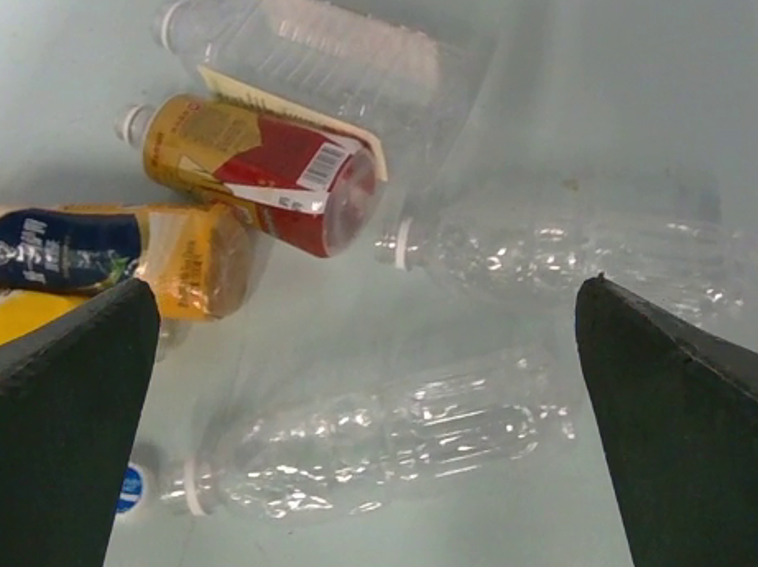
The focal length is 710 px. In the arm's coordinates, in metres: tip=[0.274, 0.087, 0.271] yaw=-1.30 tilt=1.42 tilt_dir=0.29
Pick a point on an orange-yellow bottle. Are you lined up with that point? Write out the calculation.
Orange-yellow bottle: pixel (66, 248)
Going straight down, the gripper lands at: (423, 498)
Error right in the image ≈ -0.199 m
Error up in the image ≈ 0.131 m
Image right, in the arm's axes = (cos(yaw), sin(yaw)) = (cos(-1.30), sin(-1.30)) = (0.267, -0.964)
Image up, in the arm's axes = (-sin(yaw), cos(yaw)) = (0.964, 0.267)
Move = error right * image right + error up * image up = -0.199 * (0.267, -0.964) + 0.131 * (0.964, 0.267) = (0.073, 0.227) m
Target = tip + move = (0.274, 0.087) + (0.073, 0.227) = (0.347, 0.314) m
Length of the move = sqrt(0.073^2 + 0.227^2) = 0.238 m
Lined up (within 0.02 m)? 0.238 >= 0.02, so no
